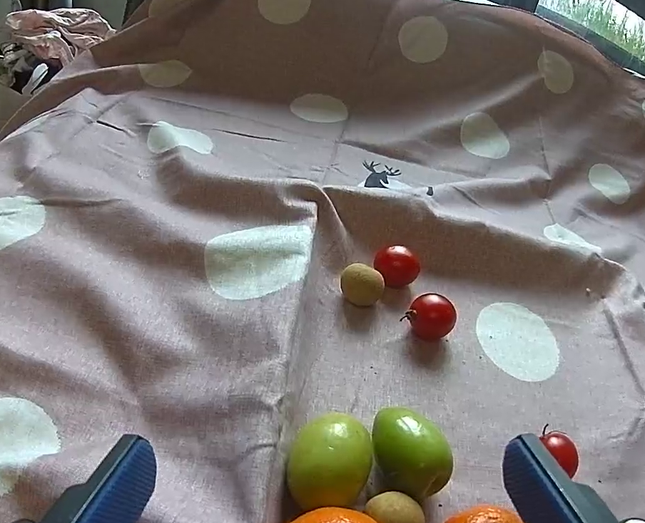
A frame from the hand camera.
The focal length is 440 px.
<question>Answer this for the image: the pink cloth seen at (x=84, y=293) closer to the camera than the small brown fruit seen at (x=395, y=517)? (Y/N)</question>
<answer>N</answer>
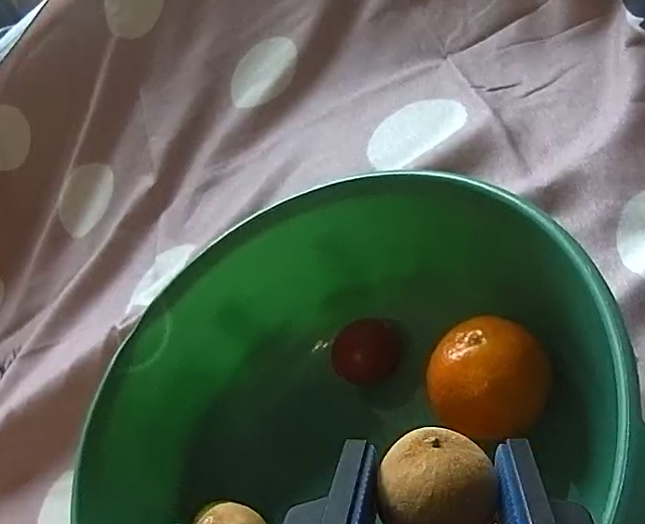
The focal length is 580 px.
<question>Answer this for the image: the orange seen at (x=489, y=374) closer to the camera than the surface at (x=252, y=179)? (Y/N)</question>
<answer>Y</answer>
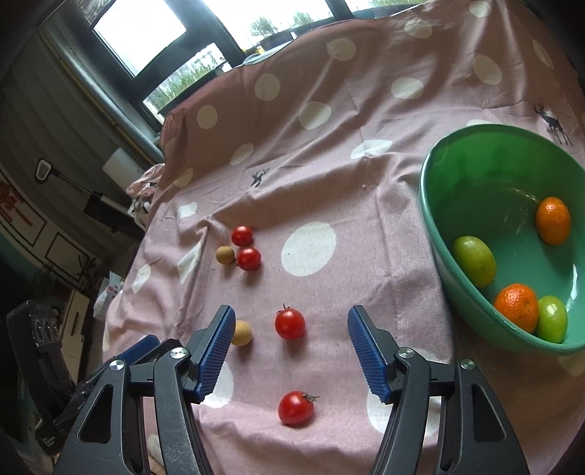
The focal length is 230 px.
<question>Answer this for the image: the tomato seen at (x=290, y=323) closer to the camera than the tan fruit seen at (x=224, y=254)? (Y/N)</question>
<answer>Y</answer>
